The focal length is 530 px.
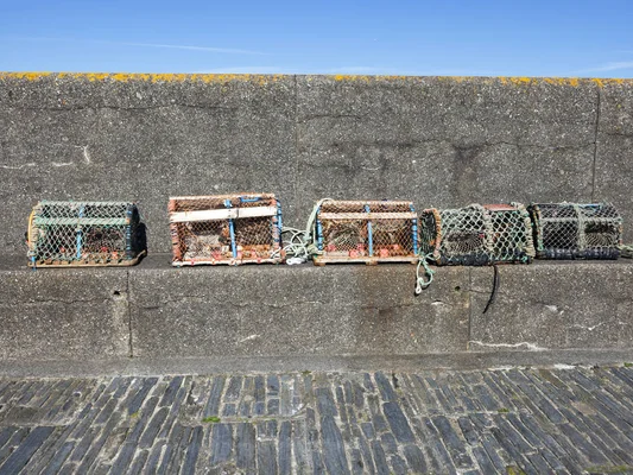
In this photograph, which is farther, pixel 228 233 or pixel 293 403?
pixel 228 233

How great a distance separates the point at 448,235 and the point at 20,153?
12.6 ft

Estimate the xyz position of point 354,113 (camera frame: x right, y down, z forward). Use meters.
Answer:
(0.35, -1.16, 4.96)

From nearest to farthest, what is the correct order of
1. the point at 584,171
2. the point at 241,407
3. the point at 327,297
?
1. the point at 241,407
2. the point at 327,297
3. the point at 584,171

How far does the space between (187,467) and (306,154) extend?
302cm

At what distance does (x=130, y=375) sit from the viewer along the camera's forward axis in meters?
3.87

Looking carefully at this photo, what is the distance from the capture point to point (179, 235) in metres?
4.39

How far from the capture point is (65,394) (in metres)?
3.60

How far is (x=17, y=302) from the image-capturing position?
4.05m

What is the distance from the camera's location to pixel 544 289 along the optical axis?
14.0 ft

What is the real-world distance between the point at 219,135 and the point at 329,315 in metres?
1.99

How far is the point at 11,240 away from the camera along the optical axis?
491cm

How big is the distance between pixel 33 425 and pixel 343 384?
1.97 metres

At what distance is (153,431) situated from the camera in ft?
10.3

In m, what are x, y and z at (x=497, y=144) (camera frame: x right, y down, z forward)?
(1.73, -0.89, 5.08)

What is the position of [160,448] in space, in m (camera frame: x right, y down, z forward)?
(-0.87, 1.18, 2.99)

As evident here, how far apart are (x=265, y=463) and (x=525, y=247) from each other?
8.93 feet

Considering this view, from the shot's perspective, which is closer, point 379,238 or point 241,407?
point 241,407

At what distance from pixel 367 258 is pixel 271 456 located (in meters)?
1.84

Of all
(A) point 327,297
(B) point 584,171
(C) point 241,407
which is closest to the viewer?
(C) point 241,407

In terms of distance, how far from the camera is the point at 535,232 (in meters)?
4.61

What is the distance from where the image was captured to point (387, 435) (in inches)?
122

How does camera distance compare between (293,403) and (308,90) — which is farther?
(308,90)
